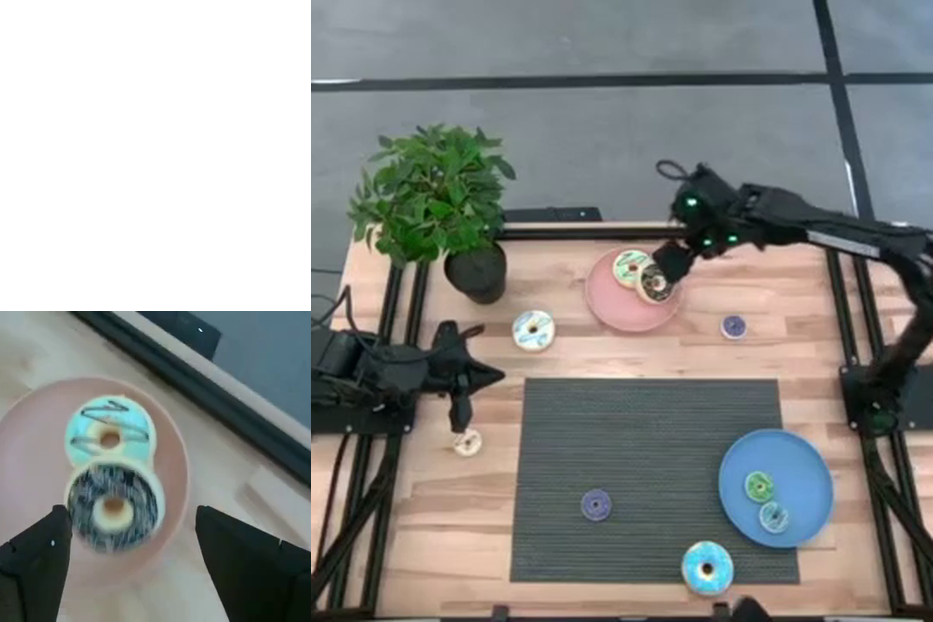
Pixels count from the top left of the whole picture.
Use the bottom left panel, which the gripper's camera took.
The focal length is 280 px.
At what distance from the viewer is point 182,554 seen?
0.246 metres

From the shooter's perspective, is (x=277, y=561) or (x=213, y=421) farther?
(x=213, y=421)

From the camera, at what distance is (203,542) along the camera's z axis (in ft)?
0.338

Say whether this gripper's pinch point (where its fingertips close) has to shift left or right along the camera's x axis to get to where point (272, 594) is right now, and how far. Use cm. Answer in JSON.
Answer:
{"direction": "right", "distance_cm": 3.5}

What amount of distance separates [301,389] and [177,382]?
0.362 feet

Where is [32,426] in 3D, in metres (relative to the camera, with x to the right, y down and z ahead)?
(-0.120, -0.039, 0.259)

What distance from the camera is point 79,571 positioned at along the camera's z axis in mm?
226

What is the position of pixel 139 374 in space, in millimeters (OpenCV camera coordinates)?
(-17, -92, 282)

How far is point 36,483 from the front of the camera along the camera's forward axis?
252mm

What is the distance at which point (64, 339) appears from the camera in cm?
29.1

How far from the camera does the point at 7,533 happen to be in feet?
0.758

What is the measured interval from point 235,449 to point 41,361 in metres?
0.216

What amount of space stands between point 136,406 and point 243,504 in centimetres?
12.6

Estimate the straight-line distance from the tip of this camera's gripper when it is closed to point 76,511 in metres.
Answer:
0.110

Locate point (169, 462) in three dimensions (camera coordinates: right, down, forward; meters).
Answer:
(0.011, -0.003, 0.249)

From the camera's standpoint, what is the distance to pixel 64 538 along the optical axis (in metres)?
0.089

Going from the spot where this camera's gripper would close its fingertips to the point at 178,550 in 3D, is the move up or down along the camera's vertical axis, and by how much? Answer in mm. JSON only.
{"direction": "down", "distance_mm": 53}

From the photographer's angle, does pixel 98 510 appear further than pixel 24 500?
No

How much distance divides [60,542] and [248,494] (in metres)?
0.206

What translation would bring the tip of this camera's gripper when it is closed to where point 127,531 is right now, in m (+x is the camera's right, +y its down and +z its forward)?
(-0.014, 0.030, 0.102)

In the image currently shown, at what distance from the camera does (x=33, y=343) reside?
0.954 feet

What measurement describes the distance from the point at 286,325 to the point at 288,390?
7.1cm

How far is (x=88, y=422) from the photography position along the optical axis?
0.237 metres

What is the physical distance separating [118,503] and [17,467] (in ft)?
0.388

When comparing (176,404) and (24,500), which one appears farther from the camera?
(176,404)

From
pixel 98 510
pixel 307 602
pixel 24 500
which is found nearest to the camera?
pixel 307 602

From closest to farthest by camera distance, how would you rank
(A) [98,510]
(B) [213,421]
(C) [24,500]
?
(A) [98,510], (C) [24,500], (B) [213,421]
